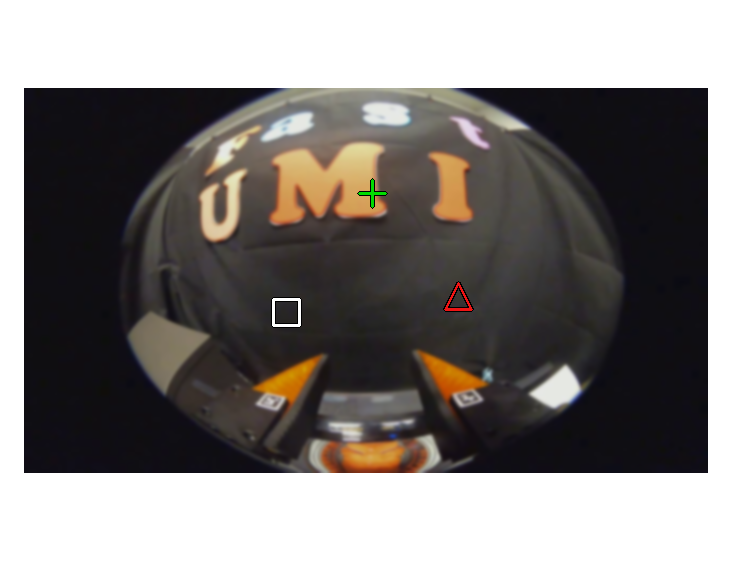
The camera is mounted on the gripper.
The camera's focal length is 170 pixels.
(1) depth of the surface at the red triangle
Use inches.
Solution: Around 23.8 inches.
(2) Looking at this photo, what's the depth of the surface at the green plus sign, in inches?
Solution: Around 17.8 inches.
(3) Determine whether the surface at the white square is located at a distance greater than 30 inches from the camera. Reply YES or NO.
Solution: NO.
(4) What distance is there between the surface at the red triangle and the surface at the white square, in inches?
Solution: Around 26.0 inches.
